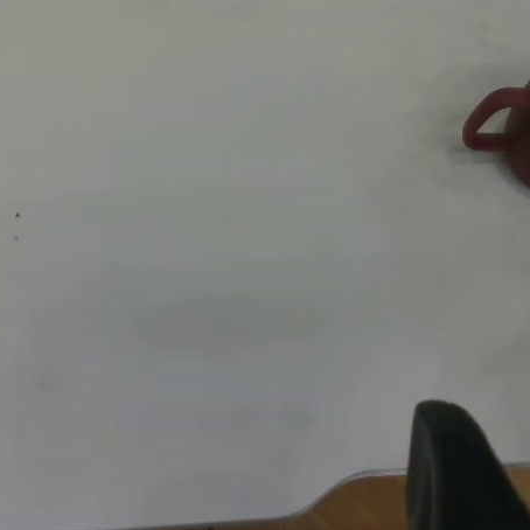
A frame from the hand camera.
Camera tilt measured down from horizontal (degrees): 63°
